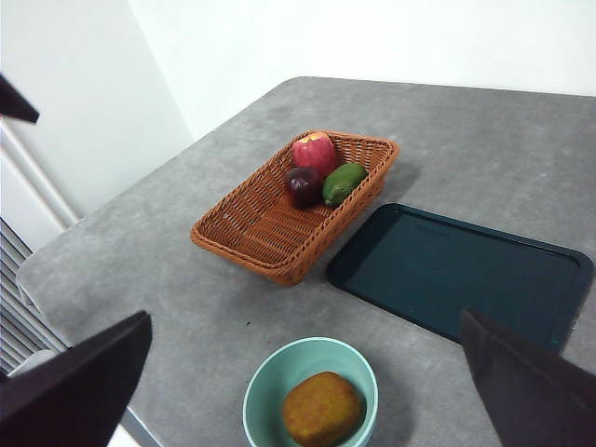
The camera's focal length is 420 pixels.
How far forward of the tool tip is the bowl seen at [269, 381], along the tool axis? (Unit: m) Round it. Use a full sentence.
The remaining forward travel before the fingers are even with the bowl seen at [269, 381] is 0.22 metres.
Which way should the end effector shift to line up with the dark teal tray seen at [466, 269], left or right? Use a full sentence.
Aligning the TCP with the dark teal tray seen at [466, 269] requires a shift to the right.
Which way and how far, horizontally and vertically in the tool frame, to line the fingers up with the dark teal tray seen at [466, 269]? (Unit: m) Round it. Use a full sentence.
Move the gripper 0.19 metres to the right and 0.16 metres down.
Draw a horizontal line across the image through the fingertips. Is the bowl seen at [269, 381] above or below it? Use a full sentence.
The bowl seen at [269, 381] appears below the fingertips in the image.
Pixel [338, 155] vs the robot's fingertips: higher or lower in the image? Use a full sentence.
In the image, pixel [338, 155] appears higher than the robot's fingertips.
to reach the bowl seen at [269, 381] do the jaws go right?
No
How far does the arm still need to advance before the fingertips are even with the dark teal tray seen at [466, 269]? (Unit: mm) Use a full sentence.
In the pointing direction, the distance still to close between the jaws and the dark teal tray seen at [466, 269] is 333 millimetres.
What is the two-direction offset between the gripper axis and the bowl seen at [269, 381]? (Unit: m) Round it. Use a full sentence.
It's 0.04 metres to the left and 0.22 metres down in the gripper's frame.
